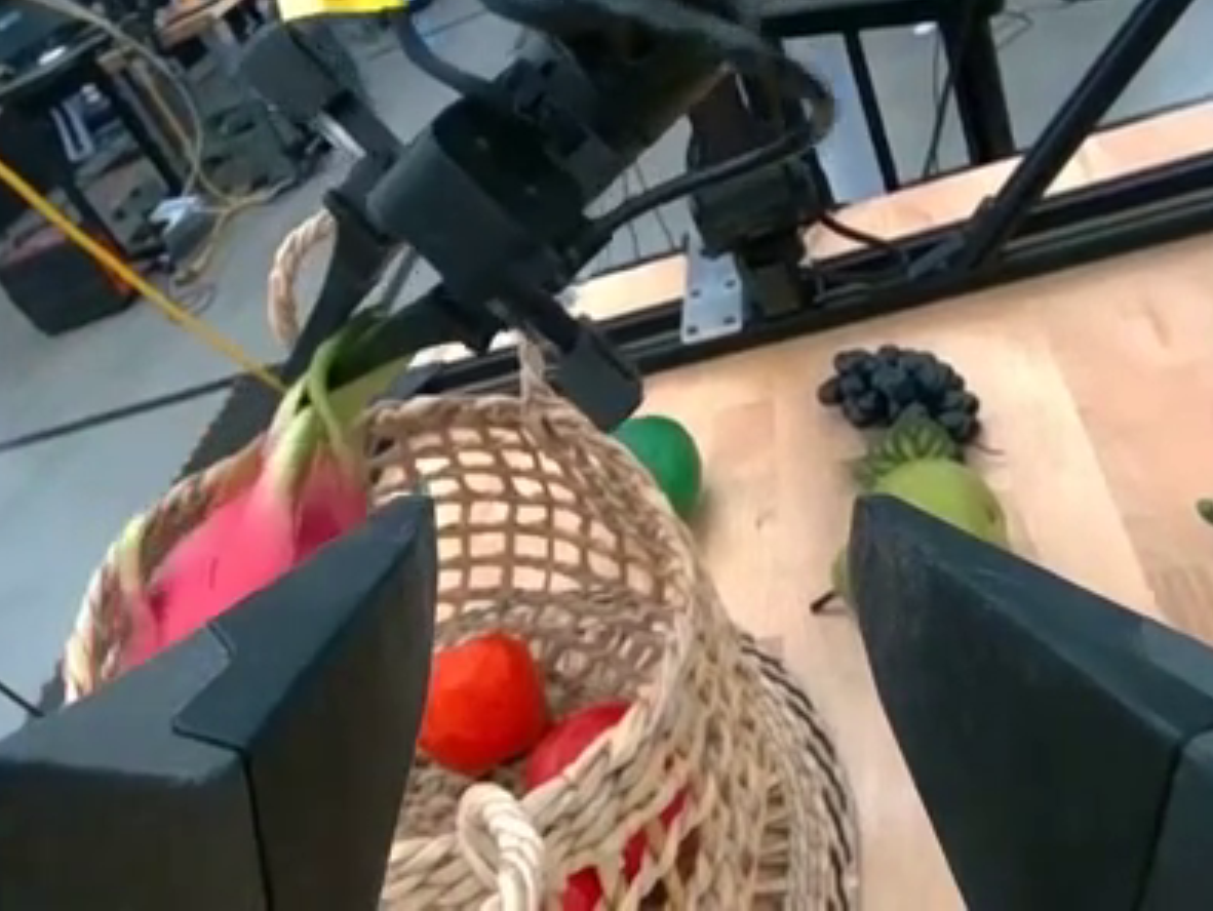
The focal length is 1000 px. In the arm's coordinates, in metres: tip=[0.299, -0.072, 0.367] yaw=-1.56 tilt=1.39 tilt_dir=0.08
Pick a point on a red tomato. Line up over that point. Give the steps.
Red tomato: pixel (484, 721)
Going straight down, the gripper lands: below the image
Offset right in the image ~ -0.181 m
Offset up in the image ~ 0.267 m
Image right, in the arm's axes = (cos(yaw), sin(yaw)) = (cos(-1.56), sin(-1.56)) = (0.011, -1.000)
Image up, in the arm's axes = (-sin(yaw), cos(yaw)) = (1.000, 0.011)
Move = offset right * image right + offset up * image up = -0.181 * (0.011, -1.000) + 0.267 * (1.000, 0.011) = (0.265, 0.184) m
New position = tip + move = (0.299, -0.072) + (0.265, 0.184) = (0.564, 0.112) m
Length of the move = sqrt(0.265**2 + 0.184**2) = 0.323 m
Lined up before moving (within 0.02 m)? 0.323 >= 0.02, so no
